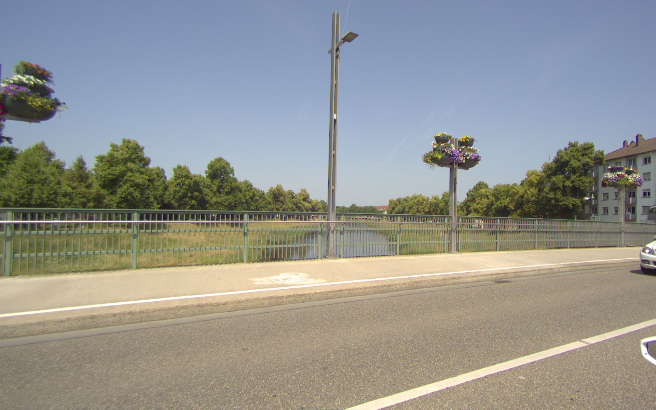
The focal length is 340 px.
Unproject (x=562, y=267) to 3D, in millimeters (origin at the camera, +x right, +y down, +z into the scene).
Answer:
(6672, 1645, 9676)

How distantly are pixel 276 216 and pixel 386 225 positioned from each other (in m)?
3.75

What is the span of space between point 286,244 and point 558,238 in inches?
513

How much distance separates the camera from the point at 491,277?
819cm

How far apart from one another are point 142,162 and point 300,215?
6955cm

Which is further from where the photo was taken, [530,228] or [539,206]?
[539,206]

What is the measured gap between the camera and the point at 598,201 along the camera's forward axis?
7003cm

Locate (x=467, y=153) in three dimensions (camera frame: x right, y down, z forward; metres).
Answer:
(4.83, -1.84, 11.88)

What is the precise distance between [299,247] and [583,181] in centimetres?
7420

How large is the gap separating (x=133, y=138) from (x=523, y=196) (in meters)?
83.2

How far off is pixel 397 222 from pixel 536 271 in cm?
404

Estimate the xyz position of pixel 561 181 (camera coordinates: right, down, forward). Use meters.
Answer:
(45.53, -4.94, 66.39)

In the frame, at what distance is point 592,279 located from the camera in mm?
7922

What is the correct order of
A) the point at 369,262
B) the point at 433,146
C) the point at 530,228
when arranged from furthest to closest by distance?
the point at 530,228 → the point at 433,146 → the point at 369,262

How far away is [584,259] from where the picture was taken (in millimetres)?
10615

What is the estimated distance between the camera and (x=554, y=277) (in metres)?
8.17

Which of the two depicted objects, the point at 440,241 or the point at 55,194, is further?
the point at 55,194

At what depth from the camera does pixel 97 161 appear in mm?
60921

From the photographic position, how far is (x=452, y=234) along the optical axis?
1214 centimetres

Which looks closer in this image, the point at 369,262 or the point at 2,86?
the point at 2,86

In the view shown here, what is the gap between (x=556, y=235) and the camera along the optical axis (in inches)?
600

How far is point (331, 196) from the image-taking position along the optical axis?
9.81 m

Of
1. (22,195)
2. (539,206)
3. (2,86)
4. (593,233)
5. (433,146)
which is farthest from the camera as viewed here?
(539,206)
